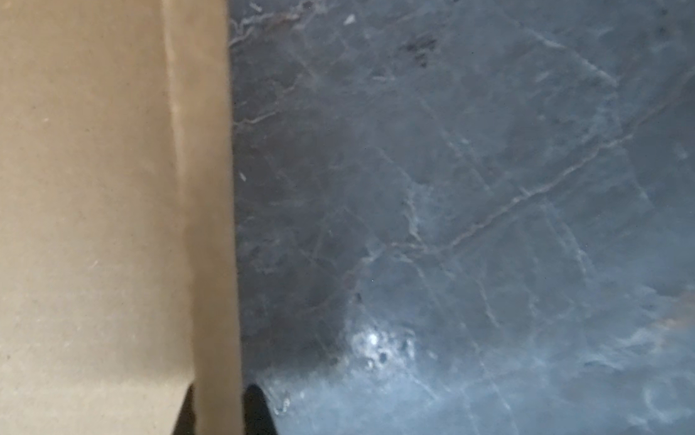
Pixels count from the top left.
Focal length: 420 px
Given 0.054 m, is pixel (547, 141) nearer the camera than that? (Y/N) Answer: N
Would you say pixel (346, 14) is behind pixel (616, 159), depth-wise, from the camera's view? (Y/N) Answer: N
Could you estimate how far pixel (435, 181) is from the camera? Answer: 0.11 m
